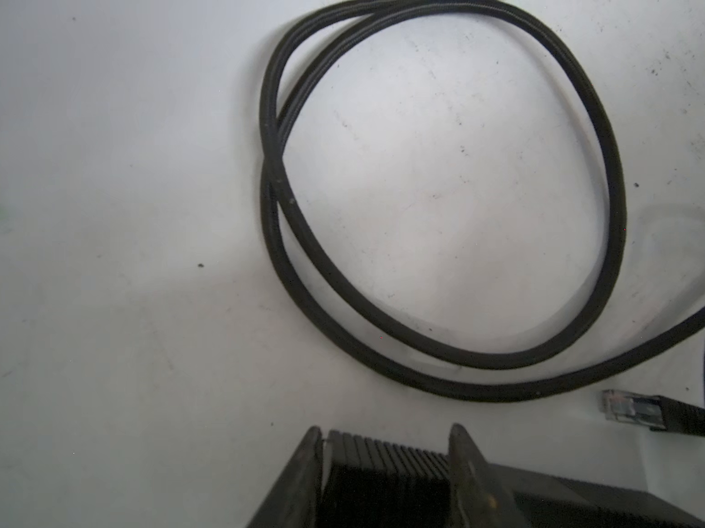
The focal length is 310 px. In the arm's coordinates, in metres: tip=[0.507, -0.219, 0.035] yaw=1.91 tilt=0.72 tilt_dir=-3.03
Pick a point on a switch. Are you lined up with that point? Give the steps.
Switch: pixel (384, 470)
Spot straight below the gripper: (369, 423)
Error right in the image: about 0.000 m
Error up in the image: about -0.004 m
Image right, in the arm's axes = (cos(yaw), sin(yaw)) = (cos(1.91), sin(1.91)) = (-0.333, 0.943)
Image up, in the arm's axes = (-sin(yaw), cos(yaw)) = (-0.943, -0.333)
Move = error right * image right + error up * image up = 0.000 * (-0.333, 0.943) + (-0.004) * (-0.943, -0.333) = (0.004, 0.001) m
Target = tip + move = (0.507, -0.219) + (0.004, 0.001) = (0.511, -0.218) m
Distance to move = sqrt(0.004^2 + 0.001^2) = 0.004 m
Lined up (within 0.02 m)? 0.004 < 0.02, so yes
